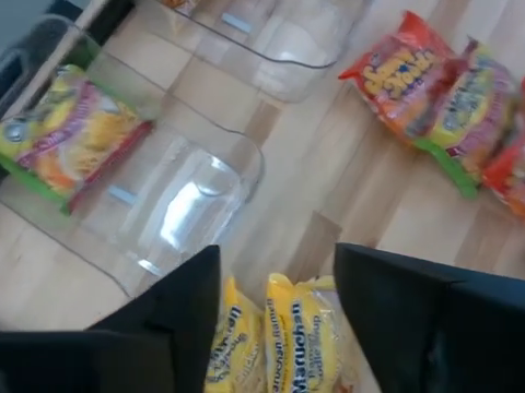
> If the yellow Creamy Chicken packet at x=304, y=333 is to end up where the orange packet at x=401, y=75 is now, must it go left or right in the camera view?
right
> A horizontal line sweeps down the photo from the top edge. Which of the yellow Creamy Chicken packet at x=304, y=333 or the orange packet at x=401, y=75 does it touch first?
the orange packet
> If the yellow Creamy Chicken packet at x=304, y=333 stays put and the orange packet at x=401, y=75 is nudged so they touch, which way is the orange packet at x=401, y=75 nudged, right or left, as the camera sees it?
left
